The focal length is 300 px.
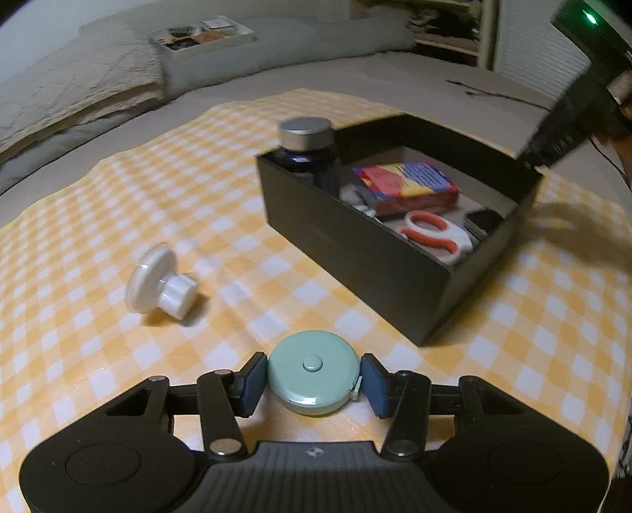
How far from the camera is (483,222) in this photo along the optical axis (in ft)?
0.80

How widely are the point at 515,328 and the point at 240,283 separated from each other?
20.3cm

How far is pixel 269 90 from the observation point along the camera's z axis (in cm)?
70.4

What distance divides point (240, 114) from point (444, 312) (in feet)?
1.70

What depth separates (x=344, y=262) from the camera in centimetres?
19.7

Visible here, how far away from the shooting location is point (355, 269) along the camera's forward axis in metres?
0.19

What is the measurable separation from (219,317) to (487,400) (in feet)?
0.55

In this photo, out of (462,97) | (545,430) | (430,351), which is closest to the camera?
(545,430)

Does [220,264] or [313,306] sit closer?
[313,306]

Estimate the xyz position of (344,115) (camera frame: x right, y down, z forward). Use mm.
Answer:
(53, -258, 508)

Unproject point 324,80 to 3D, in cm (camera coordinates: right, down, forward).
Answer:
(2.4, -50.8, 76.1)

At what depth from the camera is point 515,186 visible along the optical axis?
9.56 inches

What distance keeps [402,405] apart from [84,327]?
23.5cm

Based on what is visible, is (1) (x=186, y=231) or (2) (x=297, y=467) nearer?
(2) (x=297, y=467)

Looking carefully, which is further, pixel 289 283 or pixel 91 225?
pixel 91 225

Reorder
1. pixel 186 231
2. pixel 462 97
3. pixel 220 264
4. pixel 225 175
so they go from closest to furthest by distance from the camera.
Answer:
pixel 220 264 < pixel 186 231 < pixel 225 175 < pixel 462 97

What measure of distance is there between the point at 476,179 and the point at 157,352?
32.9cm

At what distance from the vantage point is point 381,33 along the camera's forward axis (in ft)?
3.78

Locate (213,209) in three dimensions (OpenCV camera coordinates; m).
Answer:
(-0.105, -0.049, 0.295)

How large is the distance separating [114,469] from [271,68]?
3.901 feet

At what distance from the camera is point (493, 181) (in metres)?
0.26

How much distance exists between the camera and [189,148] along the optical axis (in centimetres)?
44.1

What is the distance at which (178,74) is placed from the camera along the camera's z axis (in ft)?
2.45
